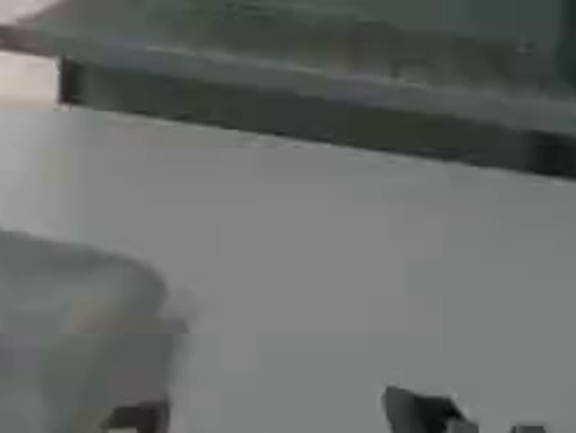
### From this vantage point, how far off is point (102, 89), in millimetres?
1509 millimetres

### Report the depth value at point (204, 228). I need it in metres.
0.430 metres

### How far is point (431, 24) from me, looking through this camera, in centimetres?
140.9 centimetres

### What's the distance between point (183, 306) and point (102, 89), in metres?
1.238 metres

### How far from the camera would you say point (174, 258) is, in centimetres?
39.3 centimetres

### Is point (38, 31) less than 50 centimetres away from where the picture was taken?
no

